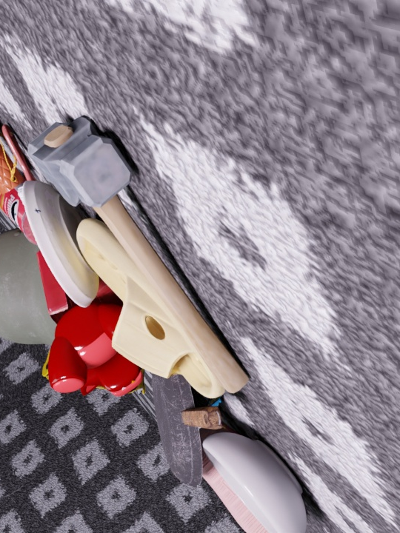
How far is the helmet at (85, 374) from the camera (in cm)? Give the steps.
Edge pixels: (46, 360), (140, 385)
Physical size: about 19.4 cm
Size in pixels = sqrt((140 - 46)^2 + (385 - 360)^2) = 97 px
Focal length: about 680 px
Depth = focal length * physical size / size in pixels = 680 * 19.4 / 97 = 136.0 cm
